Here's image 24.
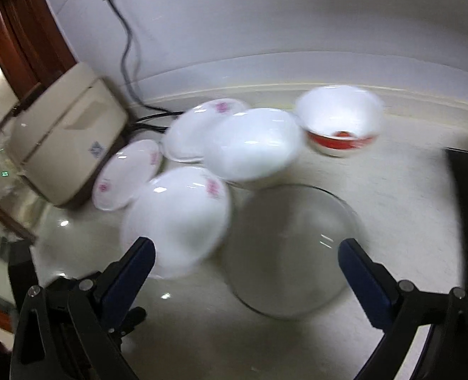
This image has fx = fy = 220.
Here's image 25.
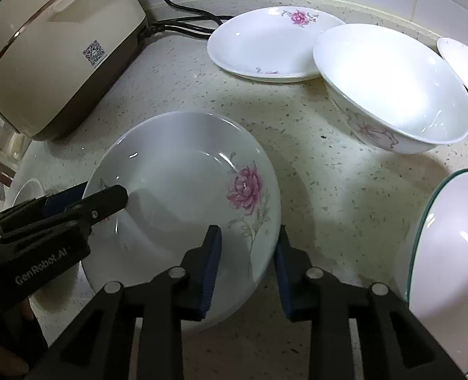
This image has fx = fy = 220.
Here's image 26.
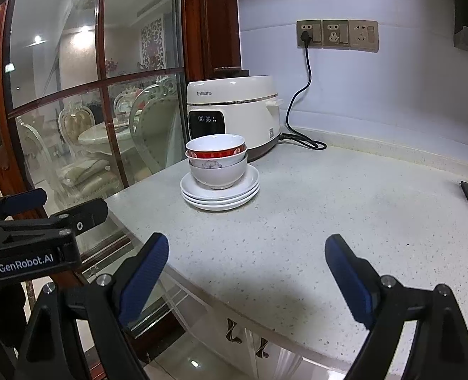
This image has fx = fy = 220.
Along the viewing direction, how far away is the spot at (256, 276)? 24.2 centimeters
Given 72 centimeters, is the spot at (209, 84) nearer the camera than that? Yes
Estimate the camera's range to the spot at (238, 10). 57.7 centimeters
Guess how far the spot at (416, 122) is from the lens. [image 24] 22.5 centimeters
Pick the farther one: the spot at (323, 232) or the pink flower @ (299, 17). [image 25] The pink flower @ (299, 17)
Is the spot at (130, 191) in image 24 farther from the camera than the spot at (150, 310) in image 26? No
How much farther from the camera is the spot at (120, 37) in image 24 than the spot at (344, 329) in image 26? 13.4 centimeters
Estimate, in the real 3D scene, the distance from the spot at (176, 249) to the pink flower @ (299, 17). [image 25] 27.7 centimeters
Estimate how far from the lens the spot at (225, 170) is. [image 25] 14.5 centimeters
